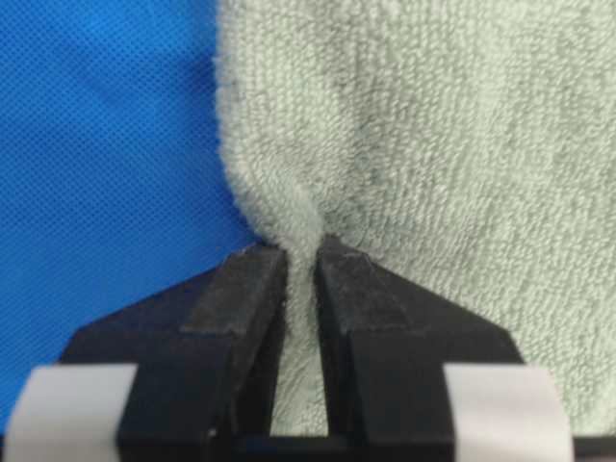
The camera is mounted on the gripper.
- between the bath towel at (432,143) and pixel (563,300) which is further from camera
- the bath towel at (432,143)
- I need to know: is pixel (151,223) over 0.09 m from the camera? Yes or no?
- yes
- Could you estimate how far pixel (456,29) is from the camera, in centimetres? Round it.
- roughly 12 cm
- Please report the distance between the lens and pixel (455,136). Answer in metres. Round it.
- roughly 0.13 m
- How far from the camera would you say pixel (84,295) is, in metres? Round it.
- roughly 0.11 m
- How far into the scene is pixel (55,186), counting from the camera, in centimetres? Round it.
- roughly 14 cm
